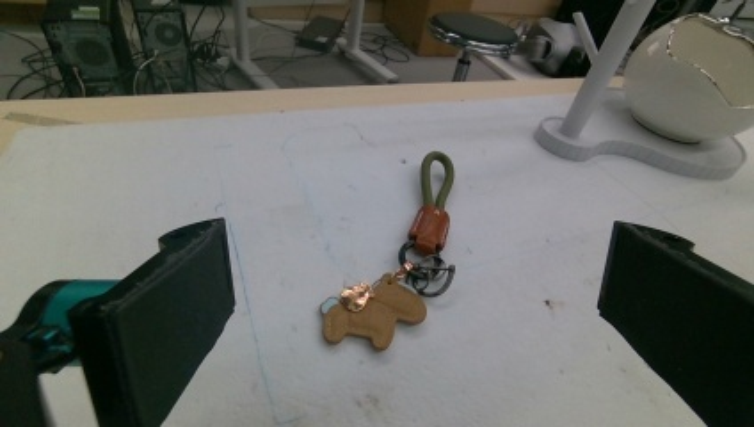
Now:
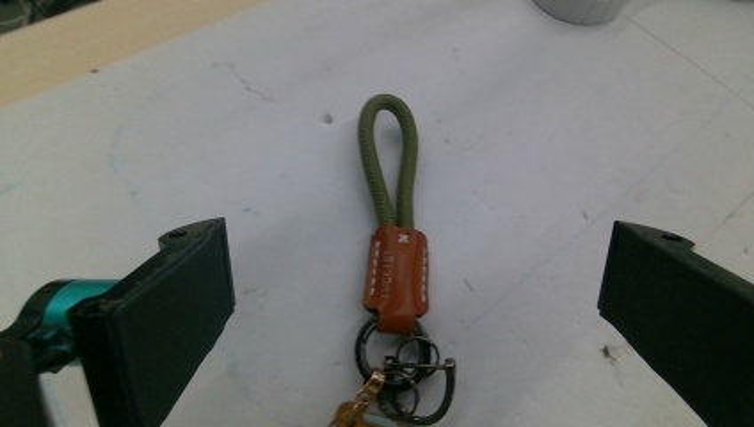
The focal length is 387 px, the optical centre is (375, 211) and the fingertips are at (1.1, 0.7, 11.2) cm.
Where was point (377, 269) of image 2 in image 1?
[419, 221]
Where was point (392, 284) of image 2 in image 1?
[426, 228]
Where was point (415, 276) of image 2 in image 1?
[439, 230]
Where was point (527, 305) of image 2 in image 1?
[503, 268]
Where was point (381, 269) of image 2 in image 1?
[422, 221]
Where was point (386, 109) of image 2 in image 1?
[438, 160]
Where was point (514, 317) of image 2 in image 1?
[494, 271]
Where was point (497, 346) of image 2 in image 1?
[480, 280]
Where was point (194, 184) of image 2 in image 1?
[323, 169]
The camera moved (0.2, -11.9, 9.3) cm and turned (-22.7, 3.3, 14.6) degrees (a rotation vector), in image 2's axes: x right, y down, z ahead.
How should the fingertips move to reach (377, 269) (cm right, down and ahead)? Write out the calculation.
Match in image 1: (419, 221)
Lens distortion: small
Without the rotation = (419, 221) rotated by (22.7, -3.3, -14.6) degrees = (380, 53)
Disparity in y = 53 - 269 = -216 px
Pixels from centre = 53 - 211 = -158 px
Depth = (focal length * move down - pixels from centre * move ahead) / disparity = (387 * (-11.9) - (-158) * 9.3) / (-216) = (-4605.3 - (-1469.4)) / (-216) = -3135.9 / (-216) = 14.5 cm
Right of the camera = (x - centre x) * depth / focal length = (377 - 375) * 14.5 / 387 = 0.1 cm
Down from the camera = (y - centre y) * depth / focal length = (269 - 211) * 14.5 / 387 = 2.2 cm
Offset = (right, down, depth) - fingertips = (0.1, 2.2, 14.5) - (1.1, 0.7, 11.2) = (-1.0, 1.5, 3.3) cm
Between the fingers? no
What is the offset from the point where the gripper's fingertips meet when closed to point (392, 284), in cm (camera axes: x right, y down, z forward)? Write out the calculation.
Match in image 1: (426, 228)
Lens distortion: small
Without the rotation = (426, 228) rotated by (22.7, -3.3, -14.6) degrees = (388, 59)
Disparity in y = 59 - 284 = -225 px
Pixels from centre = 59 - 211 = -152 px
Depth = (focal length * move down - pixels from centre * move ahead) / disparity = (387 * (-11.9) - (-152) * 9.3) / (-225) = (-4605.3 - (-1413.6)) / (-225) = -3191.7 / (-225) = 14.2 cm
Right of the camera = (x - centre x) * depth / focal length = (392 - 375) * 14.2 / 387 = 0.6 cm
Down from the camera = (y - centre y) * depth / focal length = (284 - 211) * 14.2 / 387 = 2.7 cm
Offset = (right, down, depth) - fingertips = (0.6, 2.7, 14.2) - (1.1, 0.7, 11.2) = (-0.5, 2.0, 3.0) cm
Between the fingers? no
